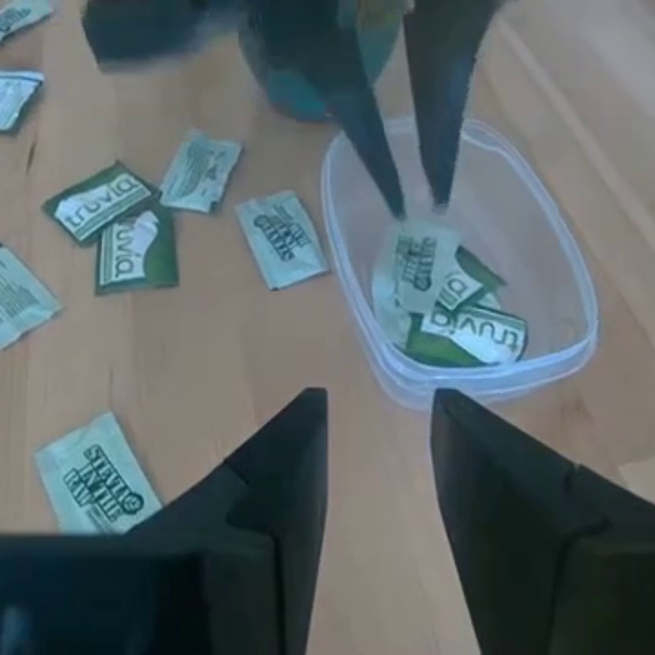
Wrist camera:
**Question:** How wide must the gripper open to fit around the pale packet at (x=275, y=219)? Give it in inches. Number only.
**Answer:** 1.4

